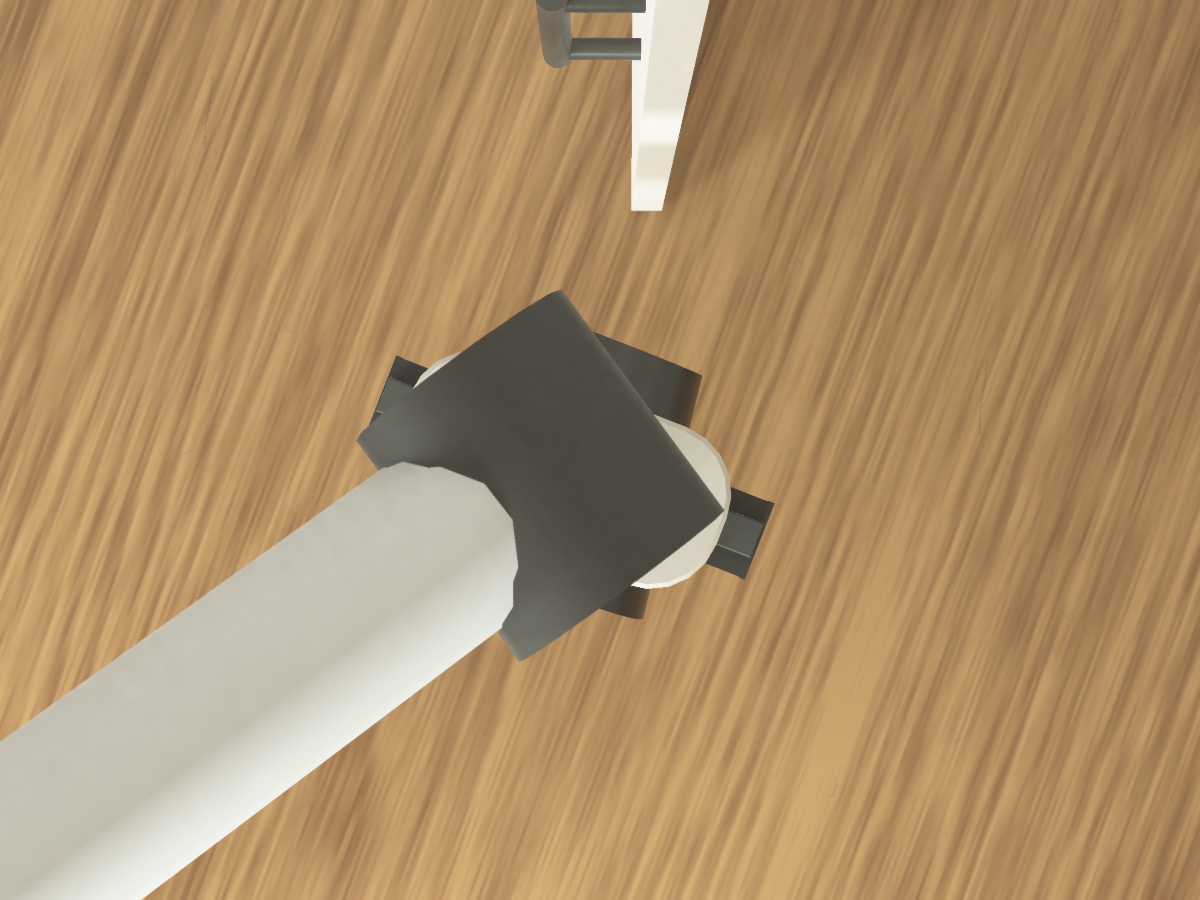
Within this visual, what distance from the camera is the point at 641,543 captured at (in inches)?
26.35

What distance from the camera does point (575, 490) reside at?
2.190 ft

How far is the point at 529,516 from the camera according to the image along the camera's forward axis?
2.191ft

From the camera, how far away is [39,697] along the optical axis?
48.60 inches

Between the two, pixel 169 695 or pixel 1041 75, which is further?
pixel 1041 75

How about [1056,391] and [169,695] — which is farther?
[1056,391]

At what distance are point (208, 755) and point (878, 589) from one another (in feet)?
2.089

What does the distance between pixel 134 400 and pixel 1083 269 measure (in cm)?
44.6

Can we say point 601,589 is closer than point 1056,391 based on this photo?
Yes

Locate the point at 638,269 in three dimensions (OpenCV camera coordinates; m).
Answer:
(0.018, -0.084, 1.237)

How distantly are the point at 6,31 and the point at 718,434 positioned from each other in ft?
1.250

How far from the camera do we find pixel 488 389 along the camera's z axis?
0.668 metres

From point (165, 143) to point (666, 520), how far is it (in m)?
0.626

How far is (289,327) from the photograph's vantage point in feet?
4.057

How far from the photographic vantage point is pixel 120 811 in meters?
0.630

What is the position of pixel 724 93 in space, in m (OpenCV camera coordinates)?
(0.058, -0.166, 1.238)

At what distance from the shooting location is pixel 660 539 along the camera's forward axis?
2.202ft

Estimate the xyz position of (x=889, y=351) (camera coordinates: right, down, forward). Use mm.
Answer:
(135, -46, 1236)

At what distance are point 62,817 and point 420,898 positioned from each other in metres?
0.621

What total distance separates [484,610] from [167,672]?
0.082 metres

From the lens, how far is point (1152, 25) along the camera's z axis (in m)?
1.238
